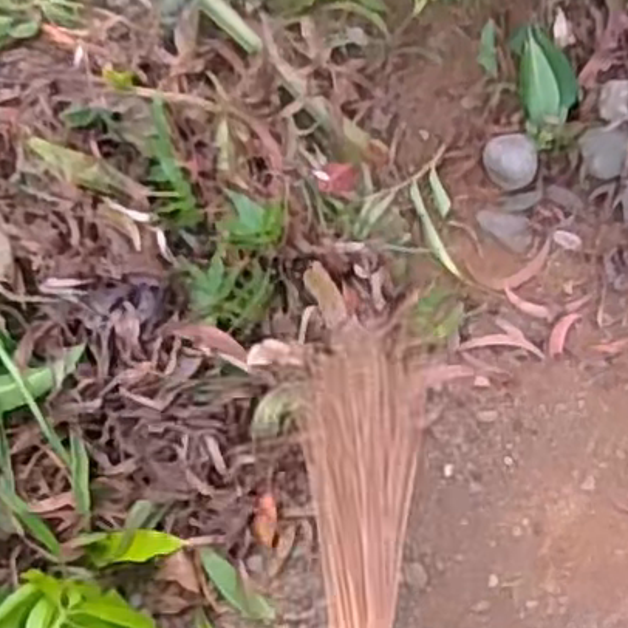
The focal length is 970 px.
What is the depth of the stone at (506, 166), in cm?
122.7
